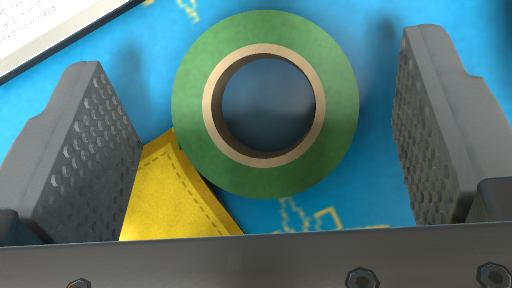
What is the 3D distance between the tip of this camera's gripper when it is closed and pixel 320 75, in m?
0.024

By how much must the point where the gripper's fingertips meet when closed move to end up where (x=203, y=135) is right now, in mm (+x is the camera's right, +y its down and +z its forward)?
(-17, 12, 14)

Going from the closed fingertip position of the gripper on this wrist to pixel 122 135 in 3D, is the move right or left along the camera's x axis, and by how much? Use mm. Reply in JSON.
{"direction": "left", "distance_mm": 41}

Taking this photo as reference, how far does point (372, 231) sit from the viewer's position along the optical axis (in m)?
0.066

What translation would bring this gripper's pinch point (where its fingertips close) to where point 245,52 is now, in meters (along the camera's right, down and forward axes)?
(-0.003, -0.015, 0.010)

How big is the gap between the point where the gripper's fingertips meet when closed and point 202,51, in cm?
2.6

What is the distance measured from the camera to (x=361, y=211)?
0.160 metres

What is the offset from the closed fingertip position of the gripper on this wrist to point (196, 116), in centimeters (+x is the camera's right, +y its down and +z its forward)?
(-2.0, 0.6, 1.4)

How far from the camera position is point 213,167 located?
0.146 m

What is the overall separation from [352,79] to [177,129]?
60 mm

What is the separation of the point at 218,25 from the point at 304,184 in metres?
0.059

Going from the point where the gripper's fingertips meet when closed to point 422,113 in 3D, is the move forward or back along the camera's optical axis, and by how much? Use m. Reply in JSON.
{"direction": "back", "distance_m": 0.034}

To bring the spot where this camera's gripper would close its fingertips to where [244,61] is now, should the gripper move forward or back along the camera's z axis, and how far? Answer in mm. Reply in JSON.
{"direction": "forward", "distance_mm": 21}

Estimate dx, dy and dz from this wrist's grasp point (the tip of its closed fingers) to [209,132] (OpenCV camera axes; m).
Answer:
(-0.015, 0.011, 0.014)

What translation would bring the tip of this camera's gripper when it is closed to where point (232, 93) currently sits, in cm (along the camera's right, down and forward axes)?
(-0.8, -0.4, 3.1)

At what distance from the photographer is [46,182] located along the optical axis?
3.69 inches

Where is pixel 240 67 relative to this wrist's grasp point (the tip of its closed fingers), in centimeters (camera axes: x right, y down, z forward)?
(-0.5, -1.3, 2.8)

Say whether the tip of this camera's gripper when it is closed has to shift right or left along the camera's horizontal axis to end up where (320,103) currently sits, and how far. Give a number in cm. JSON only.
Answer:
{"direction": "right", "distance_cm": 2.1}

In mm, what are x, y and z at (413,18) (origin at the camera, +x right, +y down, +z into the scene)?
(55, -44, 151)

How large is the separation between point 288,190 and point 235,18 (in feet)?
0.193
